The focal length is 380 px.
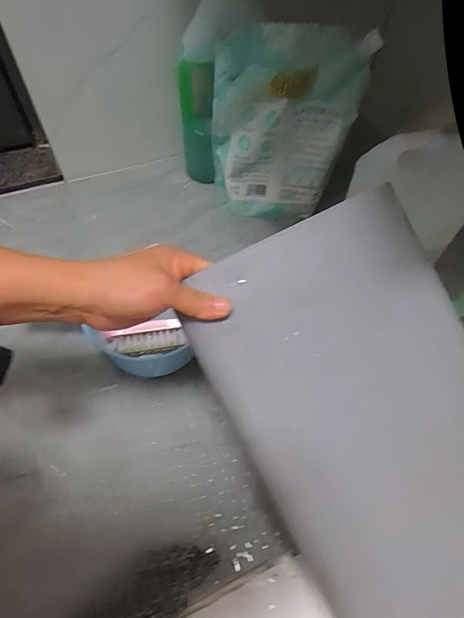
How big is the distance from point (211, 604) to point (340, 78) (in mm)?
674

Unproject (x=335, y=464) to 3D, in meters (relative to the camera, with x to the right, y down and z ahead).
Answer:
(0.085, 0.127, 0.310)

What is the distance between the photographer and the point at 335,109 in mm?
572

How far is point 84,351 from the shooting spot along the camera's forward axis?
20.84 inches

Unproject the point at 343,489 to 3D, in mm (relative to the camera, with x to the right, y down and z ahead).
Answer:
(91, 147, 307)

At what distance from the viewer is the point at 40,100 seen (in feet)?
3.095

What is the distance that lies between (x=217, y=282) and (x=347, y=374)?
130mm

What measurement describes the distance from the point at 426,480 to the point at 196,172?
2.022ft

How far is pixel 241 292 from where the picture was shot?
11.68 inches

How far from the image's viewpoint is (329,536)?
298 mm

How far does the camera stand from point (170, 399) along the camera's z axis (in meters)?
0.495

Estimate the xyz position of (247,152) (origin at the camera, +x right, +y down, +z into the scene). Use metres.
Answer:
(0.025, -0.253, 0.611)

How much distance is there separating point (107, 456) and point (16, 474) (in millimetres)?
107

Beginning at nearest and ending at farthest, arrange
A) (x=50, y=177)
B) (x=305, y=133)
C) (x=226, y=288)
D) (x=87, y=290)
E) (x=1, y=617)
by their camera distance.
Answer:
1. (x=87, y=290)
2. (x=226, y=288)
3. (x=1, y=617)
4. (x=305, y=133)
5. (x=50, y=177)

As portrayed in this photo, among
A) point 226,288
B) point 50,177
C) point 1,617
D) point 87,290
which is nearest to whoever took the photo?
point 87,290

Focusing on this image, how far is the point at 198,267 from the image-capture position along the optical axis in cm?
29.7

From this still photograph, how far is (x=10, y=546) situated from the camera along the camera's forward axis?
1.329 feet

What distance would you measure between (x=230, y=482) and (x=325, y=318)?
9.96 inches

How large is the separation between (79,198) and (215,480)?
55.7cm

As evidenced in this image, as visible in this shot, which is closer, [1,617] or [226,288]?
[226,288]

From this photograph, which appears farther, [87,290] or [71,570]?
[71,570]

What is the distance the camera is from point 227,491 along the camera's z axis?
436mm

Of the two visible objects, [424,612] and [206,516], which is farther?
[206,516]
